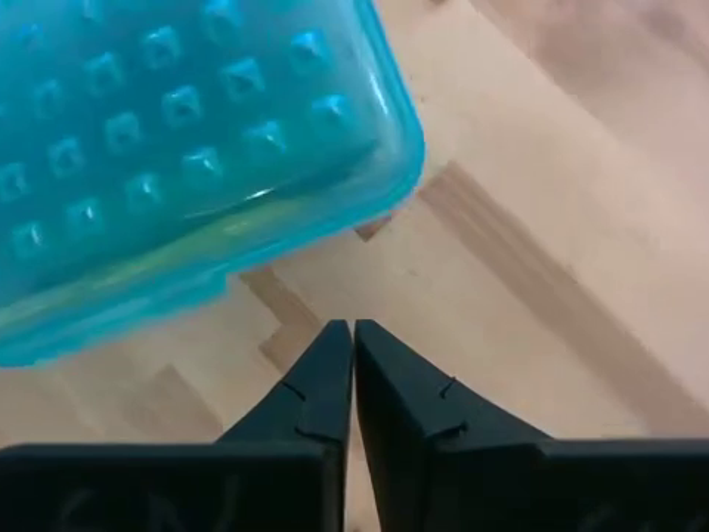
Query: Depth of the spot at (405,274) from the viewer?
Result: Roughly 17.7 centimeters.
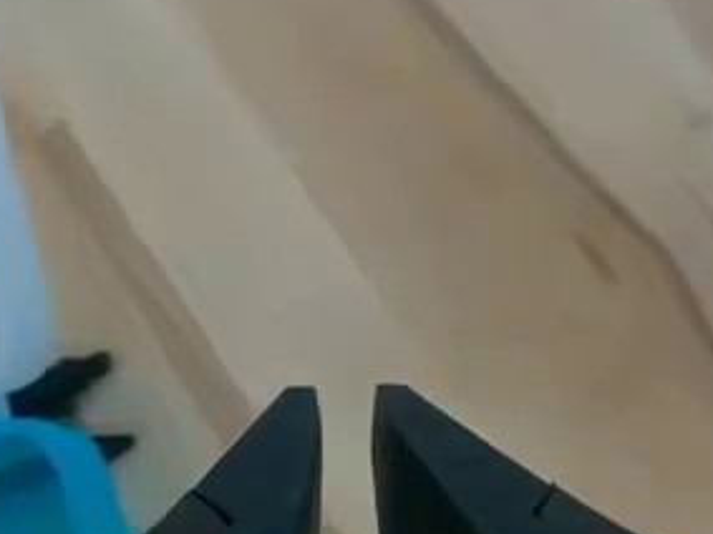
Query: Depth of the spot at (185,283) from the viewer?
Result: Roughly 21.1 centimeters.
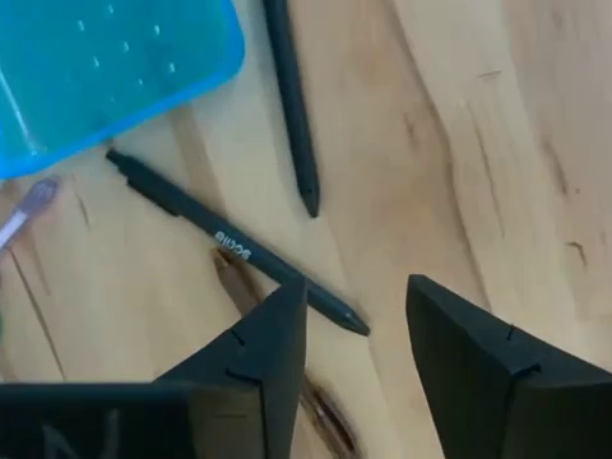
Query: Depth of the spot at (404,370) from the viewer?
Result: Roughly 18.5 centimeters.
